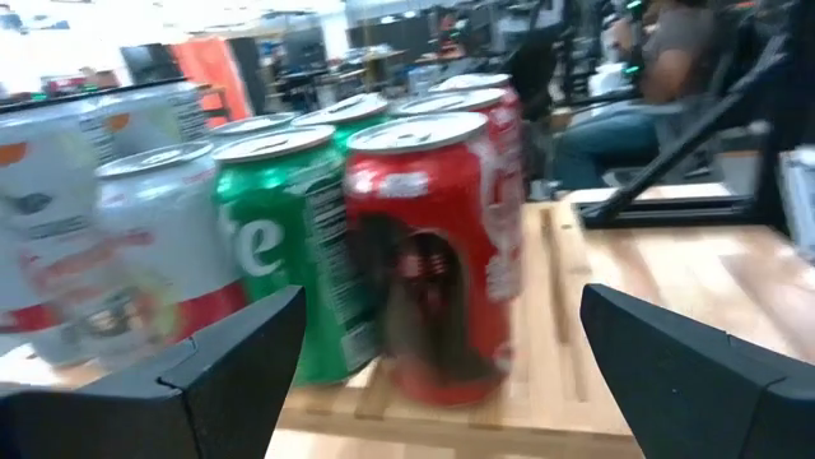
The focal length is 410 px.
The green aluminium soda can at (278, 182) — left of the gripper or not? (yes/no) yes
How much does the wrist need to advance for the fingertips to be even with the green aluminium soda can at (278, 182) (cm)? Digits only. 6.2
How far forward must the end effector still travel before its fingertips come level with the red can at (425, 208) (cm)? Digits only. 3.8
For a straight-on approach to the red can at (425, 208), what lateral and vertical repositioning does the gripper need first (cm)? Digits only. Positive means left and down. +0.5, -1.5
